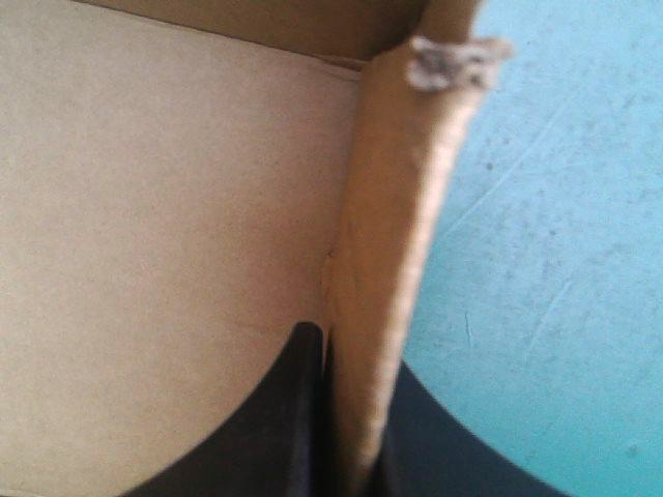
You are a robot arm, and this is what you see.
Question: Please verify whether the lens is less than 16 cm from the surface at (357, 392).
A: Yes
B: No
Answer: A

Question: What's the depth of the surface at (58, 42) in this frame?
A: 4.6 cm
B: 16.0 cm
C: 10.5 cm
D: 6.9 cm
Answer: B

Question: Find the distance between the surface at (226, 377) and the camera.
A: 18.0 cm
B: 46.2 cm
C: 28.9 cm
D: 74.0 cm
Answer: A

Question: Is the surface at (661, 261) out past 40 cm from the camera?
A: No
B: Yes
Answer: A

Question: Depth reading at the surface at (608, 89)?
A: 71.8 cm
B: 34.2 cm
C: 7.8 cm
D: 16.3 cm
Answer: D

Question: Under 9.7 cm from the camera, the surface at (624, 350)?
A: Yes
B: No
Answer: B

